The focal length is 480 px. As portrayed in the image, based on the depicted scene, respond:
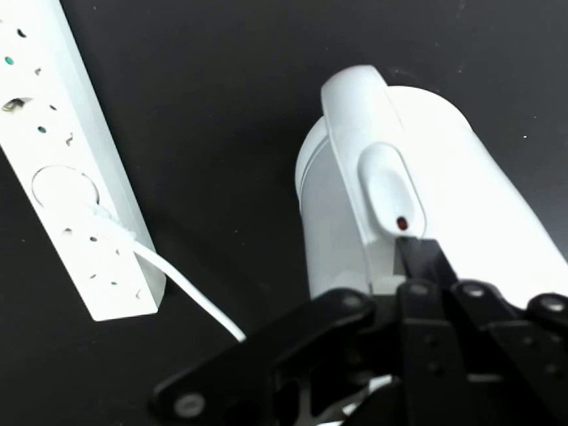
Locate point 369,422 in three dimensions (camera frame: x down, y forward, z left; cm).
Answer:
(3.7, 8.3, -1.5)

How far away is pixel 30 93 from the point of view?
293 mm

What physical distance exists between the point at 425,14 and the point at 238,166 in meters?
0.160

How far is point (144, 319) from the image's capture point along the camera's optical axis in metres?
0.430

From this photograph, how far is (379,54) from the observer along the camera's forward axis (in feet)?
1.001

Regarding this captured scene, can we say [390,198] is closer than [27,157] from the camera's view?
Yes

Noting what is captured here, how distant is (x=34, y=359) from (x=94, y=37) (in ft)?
0.981

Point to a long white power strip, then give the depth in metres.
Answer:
[57,150], 0.306 metres

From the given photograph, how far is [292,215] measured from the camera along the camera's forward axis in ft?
1.229

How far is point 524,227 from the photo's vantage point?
20.7cm

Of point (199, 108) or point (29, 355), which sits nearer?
point (199, 108)

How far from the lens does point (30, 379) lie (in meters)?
0.468

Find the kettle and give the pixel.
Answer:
(474, 176)

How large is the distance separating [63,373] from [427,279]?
1.407 ft

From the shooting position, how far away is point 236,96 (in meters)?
0.322

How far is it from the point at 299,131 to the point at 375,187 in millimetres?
164

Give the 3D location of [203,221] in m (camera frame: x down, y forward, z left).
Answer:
(0.007, 0.377, 0.061)

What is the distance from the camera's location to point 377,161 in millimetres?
187

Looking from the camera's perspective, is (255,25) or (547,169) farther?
(547,169)

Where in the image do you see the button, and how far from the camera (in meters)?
(389, 192), 0.177 meters
